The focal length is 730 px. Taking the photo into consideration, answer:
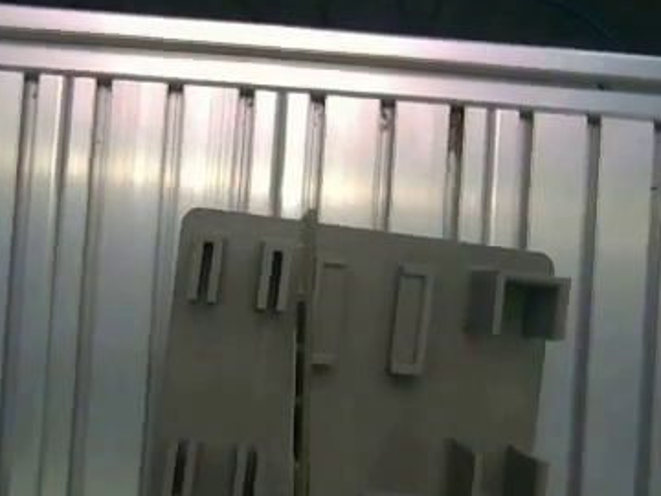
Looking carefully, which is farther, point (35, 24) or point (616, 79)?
point (616, 79)

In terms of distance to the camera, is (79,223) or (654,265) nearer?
(79,223)

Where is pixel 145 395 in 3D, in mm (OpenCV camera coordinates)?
(-101, 81, 389)

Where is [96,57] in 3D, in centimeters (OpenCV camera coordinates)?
(-13.0, -10.6, 39.3)

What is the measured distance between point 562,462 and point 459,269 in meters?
0.125

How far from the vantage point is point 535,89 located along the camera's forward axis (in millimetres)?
429

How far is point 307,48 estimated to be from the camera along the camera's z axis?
409mm

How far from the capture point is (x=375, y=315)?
40.0 centimetres

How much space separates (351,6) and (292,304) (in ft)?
3.243

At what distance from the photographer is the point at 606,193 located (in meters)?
0.434

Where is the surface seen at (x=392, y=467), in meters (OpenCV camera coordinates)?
(0.033, 0.120, 0.400)

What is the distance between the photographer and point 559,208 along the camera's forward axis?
429 millimetres

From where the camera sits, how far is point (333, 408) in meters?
0.397

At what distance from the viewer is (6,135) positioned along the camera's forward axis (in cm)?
38.5

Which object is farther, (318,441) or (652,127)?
(652,127)

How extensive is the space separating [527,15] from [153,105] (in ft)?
3.519

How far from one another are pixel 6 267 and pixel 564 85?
0.333m

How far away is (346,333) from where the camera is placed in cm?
39.8

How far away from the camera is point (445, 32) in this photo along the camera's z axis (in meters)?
1.292

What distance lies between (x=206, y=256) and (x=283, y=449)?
0.364 feet

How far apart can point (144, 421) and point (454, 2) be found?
1.092 m
